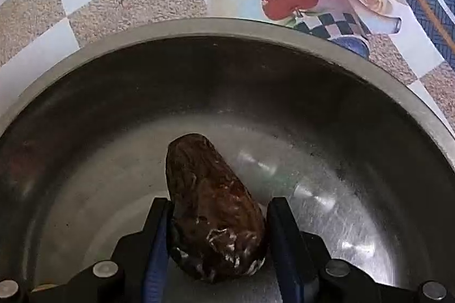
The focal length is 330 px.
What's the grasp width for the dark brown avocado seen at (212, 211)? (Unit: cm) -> About 3.0 cm
